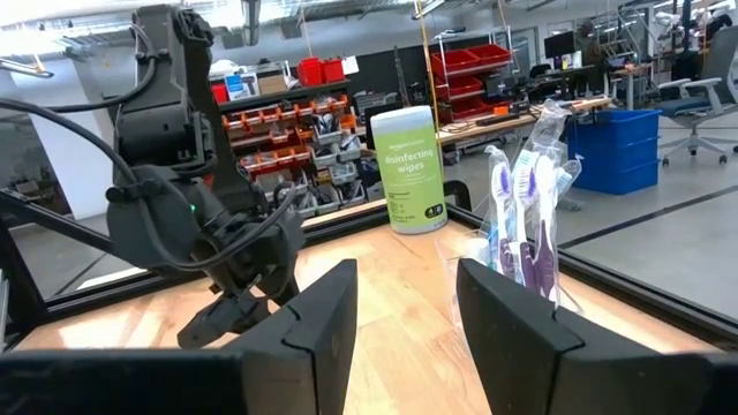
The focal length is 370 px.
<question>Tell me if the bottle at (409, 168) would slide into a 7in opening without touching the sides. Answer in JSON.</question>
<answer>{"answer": true}</answer>
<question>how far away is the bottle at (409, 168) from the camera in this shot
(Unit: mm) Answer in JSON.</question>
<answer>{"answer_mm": 625}</answer>
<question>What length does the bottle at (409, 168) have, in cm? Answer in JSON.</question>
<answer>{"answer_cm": 21.4}</answer>
